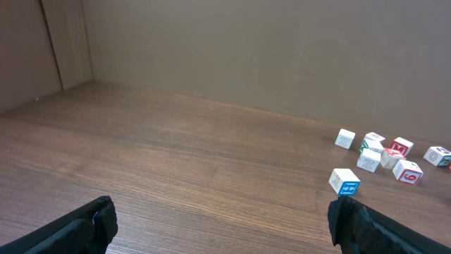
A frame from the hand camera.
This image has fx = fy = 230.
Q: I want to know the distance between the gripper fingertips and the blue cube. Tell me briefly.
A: Measured at the fingertips, my distance to the blue cube is 32.3cm.
